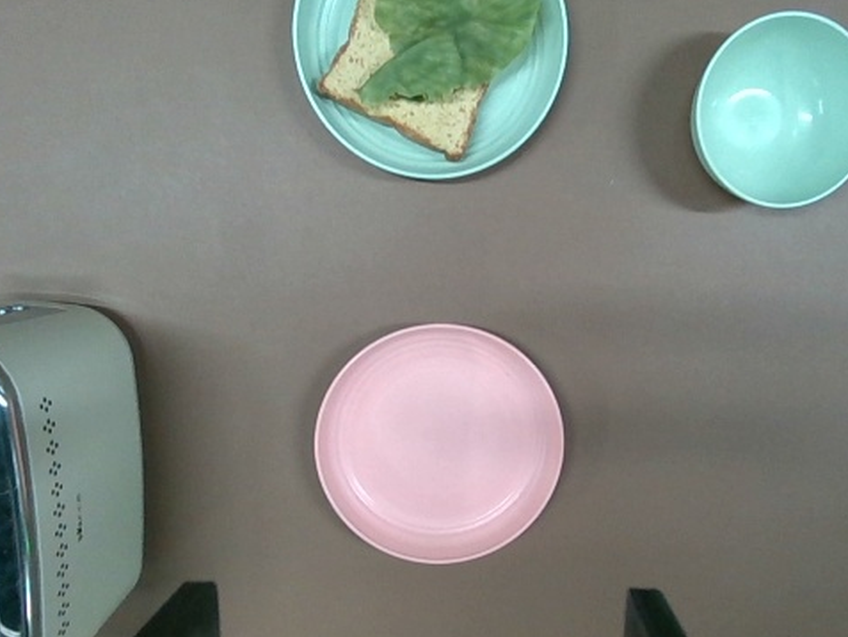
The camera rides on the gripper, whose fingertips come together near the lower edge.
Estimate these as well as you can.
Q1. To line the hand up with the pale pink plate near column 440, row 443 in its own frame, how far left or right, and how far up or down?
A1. 12 millimeters to the left / 38 millimeters down.

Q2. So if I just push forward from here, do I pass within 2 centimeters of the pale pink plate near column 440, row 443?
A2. No.

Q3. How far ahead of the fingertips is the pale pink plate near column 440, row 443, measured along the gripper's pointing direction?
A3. 403 millimeters.

